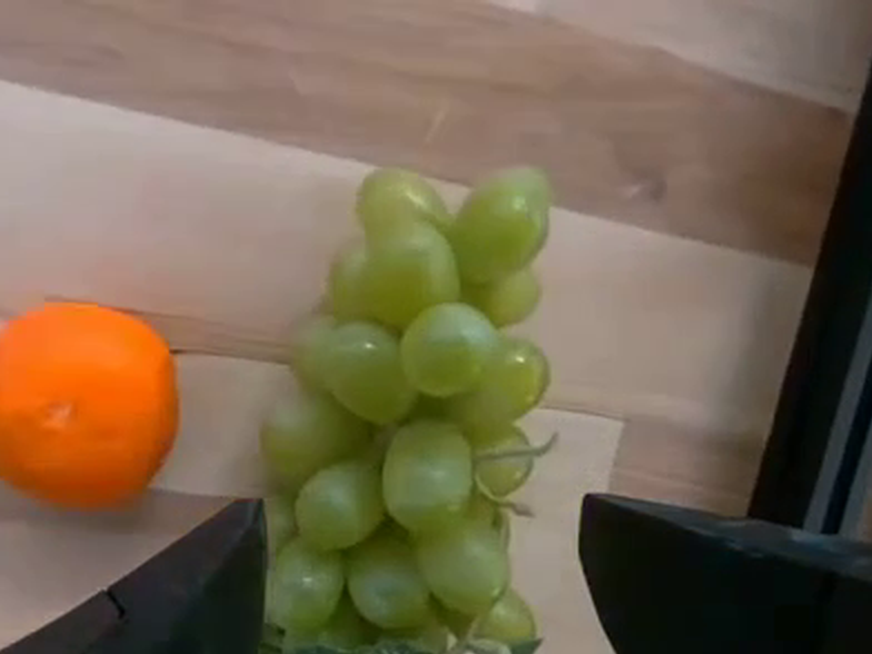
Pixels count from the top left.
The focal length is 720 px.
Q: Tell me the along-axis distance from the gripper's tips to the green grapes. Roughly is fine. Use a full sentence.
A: The green grapes lie ahead of the gripper tips, along the gripper axis, by 41 mm.
